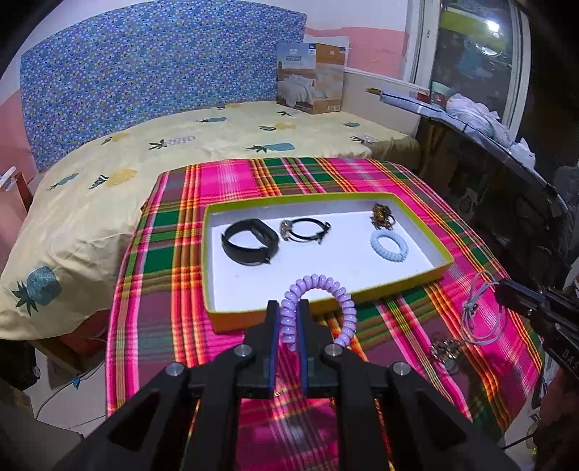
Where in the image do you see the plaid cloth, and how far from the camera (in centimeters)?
(174,290), 19.9 centimeters

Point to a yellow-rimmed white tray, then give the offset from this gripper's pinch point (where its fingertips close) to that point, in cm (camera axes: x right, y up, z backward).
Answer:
[443,266], offset (18.4, 1.4, -8.2)

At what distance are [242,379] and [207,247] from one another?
0.17 metres

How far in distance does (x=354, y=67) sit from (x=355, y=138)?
824mm

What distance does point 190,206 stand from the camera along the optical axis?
11.89 inches

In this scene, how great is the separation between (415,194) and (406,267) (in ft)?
0.77

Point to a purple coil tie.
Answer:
(318, 308)

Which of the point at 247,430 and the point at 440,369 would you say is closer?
the point at 247,430

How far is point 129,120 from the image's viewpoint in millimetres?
869

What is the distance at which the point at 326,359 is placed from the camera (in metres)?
0.07

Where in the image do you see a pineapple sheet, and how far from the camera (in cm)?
(109, 174), 52.9 cm

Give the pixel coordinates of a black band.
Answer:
(250, 244)

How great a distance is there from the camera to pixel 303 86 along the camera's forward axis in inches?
46.01

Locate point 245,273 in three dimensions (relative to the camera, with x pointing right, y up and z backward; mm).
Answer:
(-42, -25, -223)

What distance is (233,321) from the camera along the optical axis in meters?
0.17

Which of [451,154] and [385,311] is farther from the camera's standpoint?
[451,154]

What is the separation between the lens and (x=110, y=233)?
0.36 metres

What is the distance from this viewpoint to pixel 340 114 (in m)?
1.31

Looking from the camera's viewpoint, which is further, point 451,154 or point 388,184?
point 451,154

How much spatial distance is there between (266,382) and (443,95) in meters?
0.99

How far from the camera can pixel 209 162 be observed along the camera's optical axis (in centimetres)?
40.5

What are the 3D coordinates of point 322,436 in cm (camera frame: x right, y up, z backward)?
(2.6, -13.8, -11.9)

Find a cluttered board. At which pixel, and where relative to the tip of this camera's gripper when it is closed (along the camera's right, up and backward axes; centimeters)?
(435,112), offset (43.7, 43.3, -31.9)
